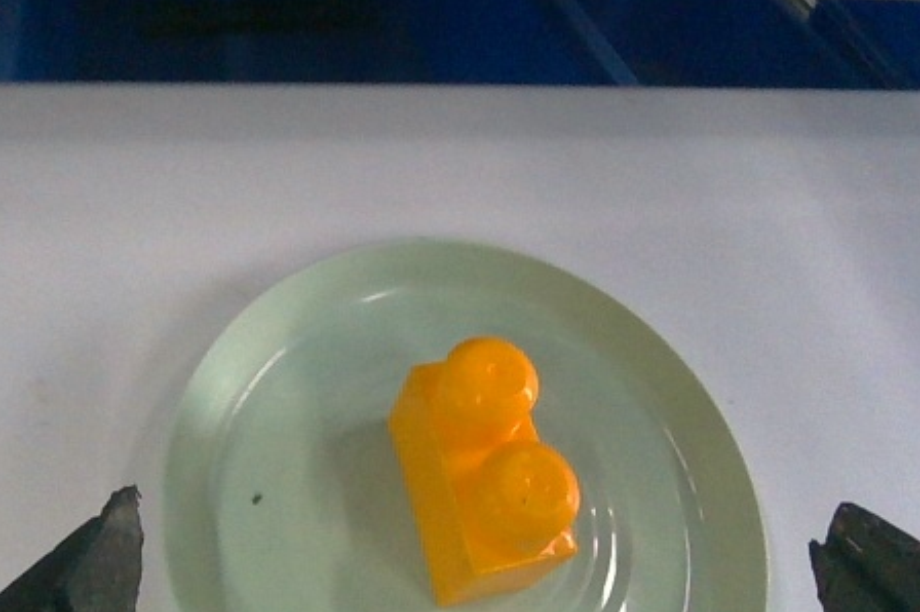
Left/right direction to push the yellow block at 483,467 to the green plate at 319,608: left.
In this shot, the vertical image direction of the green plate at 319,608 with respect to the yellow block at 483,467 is down.
